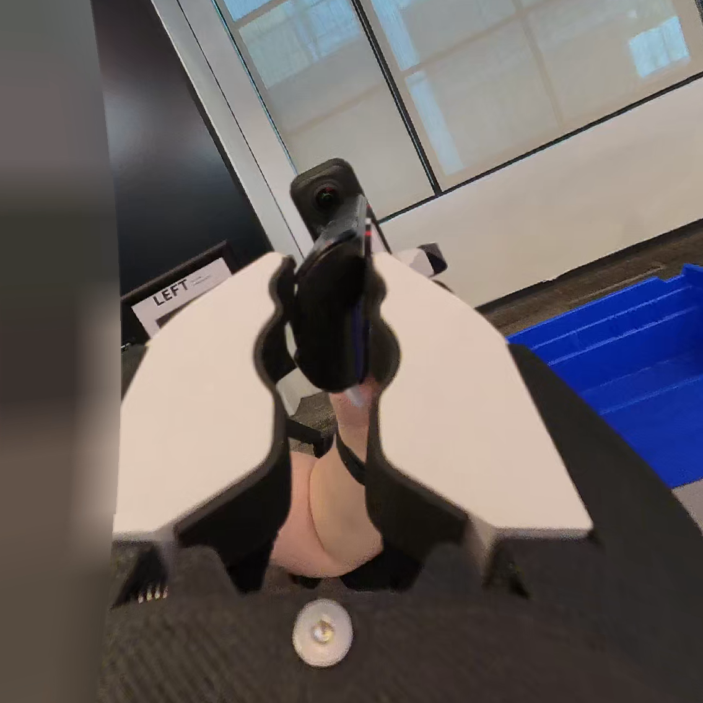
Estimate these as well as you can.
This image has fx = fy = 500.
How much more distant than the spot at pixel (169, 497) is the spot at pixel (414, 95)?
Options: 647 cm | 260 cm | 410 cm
260 cm
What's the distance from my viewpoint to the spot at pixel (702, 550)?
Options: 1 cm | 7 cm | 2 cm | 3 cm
7 cm
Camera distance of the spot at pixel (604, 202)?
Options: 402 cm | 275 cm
275 cm
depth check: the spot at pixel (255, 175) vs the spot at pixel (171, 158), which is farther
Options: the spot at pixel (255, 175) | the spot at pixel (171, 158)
the spot at pixel (255, 175)
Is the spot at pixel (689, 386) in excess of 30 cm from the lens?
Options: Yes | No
Yes
